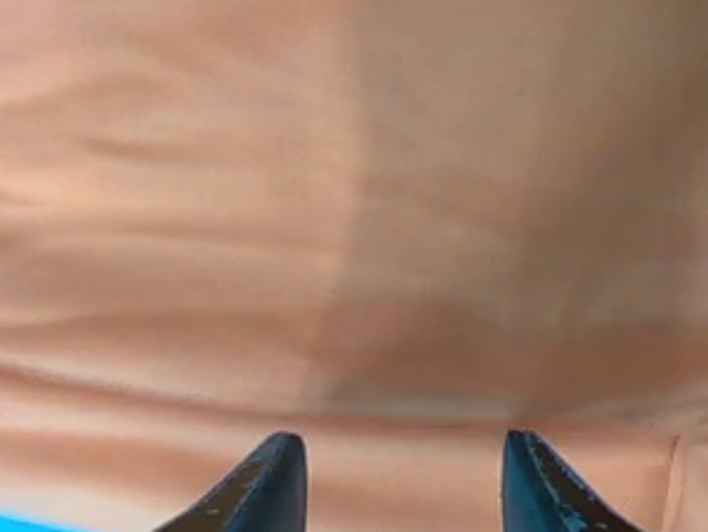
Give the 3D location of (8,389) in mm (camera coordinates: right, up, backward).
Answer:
(-67, -24, -192)

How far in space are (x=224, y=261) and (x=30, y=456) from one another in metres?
0.086

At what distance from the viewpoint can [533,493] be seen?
113 millimetres

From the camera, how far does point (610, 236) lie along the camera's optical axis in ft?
0.415

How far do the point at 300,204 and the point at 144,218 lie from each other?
0.088 feet

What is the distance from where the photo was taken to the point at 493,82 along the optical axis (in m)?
0.122

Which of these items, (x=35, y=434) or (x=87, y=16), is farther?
(x=35, y=434)

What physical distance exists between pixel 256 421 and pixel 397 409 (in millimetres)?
31

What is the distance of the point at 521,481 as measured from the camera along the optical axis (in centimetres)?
12.4

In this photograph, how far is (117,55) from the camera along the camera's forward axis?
0.456 ft

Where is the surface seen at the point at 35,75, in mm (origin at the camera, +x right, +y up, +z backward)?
(-46, 27, -145)

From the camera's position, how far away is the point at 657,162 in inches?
4.70

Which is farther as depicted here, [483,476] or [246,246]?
[483,476]

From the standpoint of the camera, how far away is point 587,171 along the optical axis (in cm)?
12.3

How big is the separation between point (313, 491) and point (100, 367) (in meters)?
0.049

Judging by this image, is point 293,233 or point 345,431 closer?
point 293,233

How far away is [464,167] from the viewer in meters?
0.129

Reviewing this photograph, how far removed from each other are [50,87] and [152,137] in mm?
16

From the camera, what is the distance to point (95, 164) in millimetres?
151

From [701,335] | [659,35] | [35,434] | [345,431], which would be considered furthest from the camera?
[35,434]

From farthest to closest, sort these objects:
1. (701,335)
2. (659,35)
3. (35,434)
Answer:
(35,434), (701,335), (659,35)

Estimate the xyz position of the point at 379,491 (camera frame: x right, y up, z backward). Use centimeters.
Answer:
(0.5, -4.4, -18.9)

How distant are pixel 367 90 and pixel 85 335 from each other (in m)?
0.072
